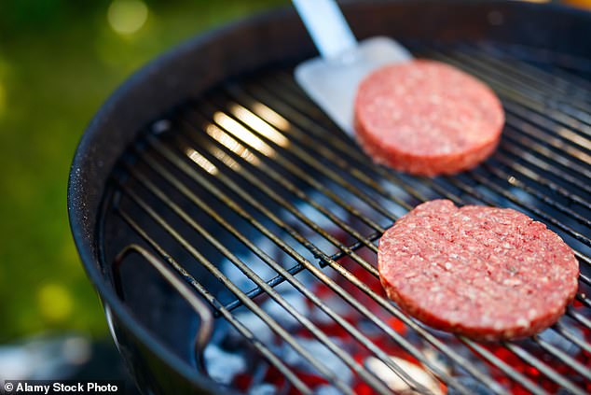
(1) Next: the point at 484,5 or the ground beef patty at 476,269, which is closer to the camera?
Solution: ground beef patty at 476,269
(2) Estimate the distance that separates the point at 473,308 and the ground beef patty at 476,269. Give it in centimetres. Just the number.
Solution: 2.8
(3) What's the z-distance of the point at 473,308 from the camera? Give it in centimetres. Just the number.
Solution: 46.1
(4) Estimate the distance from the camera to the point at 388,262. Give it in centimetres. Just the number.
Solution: 48.8
